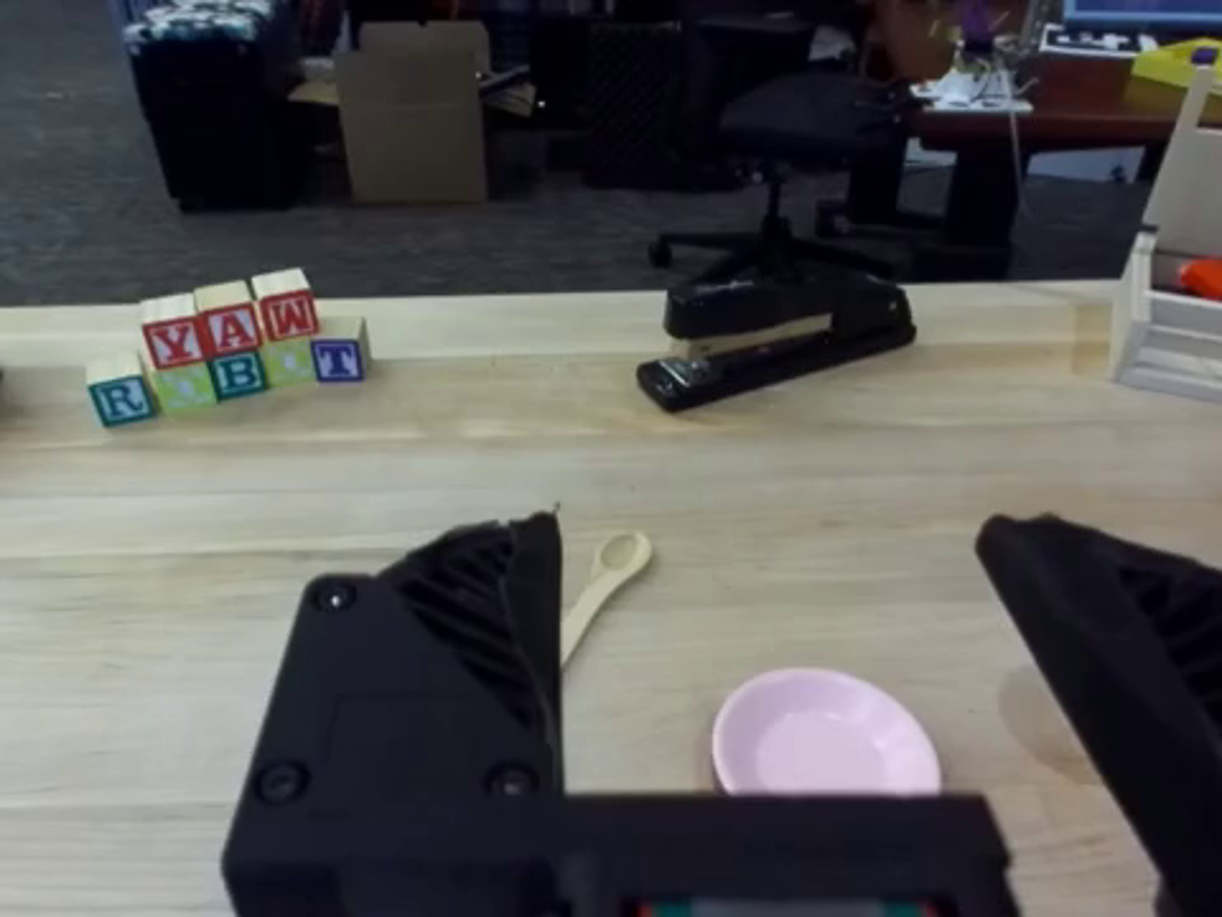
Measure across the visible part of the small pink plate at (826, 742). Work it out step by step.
Actual size ≈ 7.7 cm
Edges: (711, 731), (922, 731)
Size in the image = 922 − 711 = 211 px
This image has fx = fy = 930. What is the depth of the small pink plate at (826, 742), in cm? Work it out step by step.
Depth = focal length × actual size / size in the image = 930 × 7.7 / 211 = 33.9 cm
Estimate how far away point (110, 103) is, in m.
4.307
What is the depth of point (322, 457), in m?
0.506
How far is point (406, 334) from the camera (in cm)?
61.7
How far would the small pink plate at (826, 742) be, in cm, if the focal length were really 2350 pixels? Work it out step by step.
Depth = focal length × actual size / size in the image = 2350 × 7.7 / 211 = 85.8 cm
